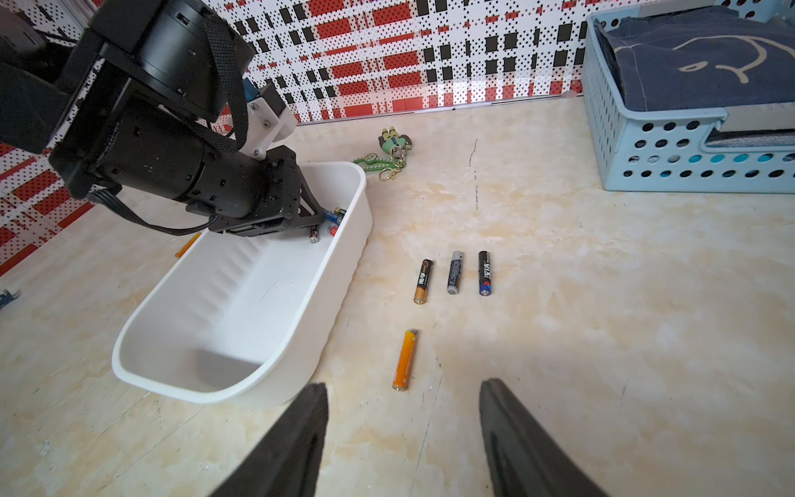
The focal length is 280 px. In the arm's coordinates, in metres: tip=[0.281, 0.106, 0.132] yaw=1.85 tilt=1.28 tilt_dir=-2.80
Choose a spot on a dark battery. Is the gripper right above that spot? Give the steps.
Dark battery: pixel (484, 266)
Where the gripper would land: (441, 476)
Error right in the picture ~ 0.057 m
Error up in the picture ~ 0.143 m
Picture right, in the arm's axes = (cos(yaw), sin(yaw)) = (cos(1.85), sin(1.85)) = (-0.276, 0.961)
Picture up, in the arm's axes = (-sin(yaw), cos(yaw)) = (-0.961, -0.276)
Move = error right * picture right + error up * picture up = 0.057 * (-0.276, 0.961) + 0.143 * (-0.961, -0.276) = (-0.153, 0.015) m
New position = tip + move = (0.281, 0.106) + (-0.153, 0.015) = (0.128, 0.121) m
Distance to move = sqrt((-0.153)**2 + 0.015**2) = 0.154 m
Lined up (within 0.02 m)? 0.154 >= 0.02, so no
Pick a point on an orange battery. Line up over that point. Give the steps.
Orange battery: pixel (410, 340)
Where the gripper would land: (441, 476)
Error right in the picture ~ -0.017 m
Error up in the picture ~ 0.083 m
Picture right, in the arm's axes = (cos(yaw), sin(yaw)) = (cos(1.85), sin(1.85)) = (-0.276, 0.961)
Picture up, in the arm's axes = (-sin(yaw), cos(yaw)) = (-0.961, -0.276)
Move = error right * picture right + error up * picture up = -0.017 * (-0.276, 0.961) + 0.083 * (-0.961, -0.276) = (-0.075, -0.039) m
New position = tip + move = (0.281, 0.106) + (-0.075, -0.039) = (0.206, 0.067) m
Distance to move = sqrt((-0.075)**2 + (-0.039)**2) = 0.085 m
Lined up to begin with (within 0.02 m)? 0.085 >= 0.02, so no
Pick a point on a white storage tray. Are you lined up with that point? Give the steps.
White storage tray: pixel (227, 330)
Where the gripper would land: (441, 476)
Error right in the picture ~ -0.208 m
Error up in the picture ~ 0.116 m
Picture right, in the arm's axes = (cos(yaw), sin(yaw)) = (cos(1.85), sin(1.85)) = (-0.276, 0.961)
Picture up, in the arm's axes = (-sin(yaw), cos(yaw)) = (-0.961, -0.276)
Move = error right * picture right + error up * picture up = -0.208 * (-0.276, 0.961) + 0.116 * (-0.961, -0.276) = (-0.054, -0.232) m
New position = tip + move = (0.281, 0.106) + (-0.054, -0.232) = (0.227, -0.126) m
Distance to move = sqrt((-0.054)**2 + (-0.232)**2) = 0.238 m
Lined up (within 0.02 m)? 0.238 >= 0.02, so no
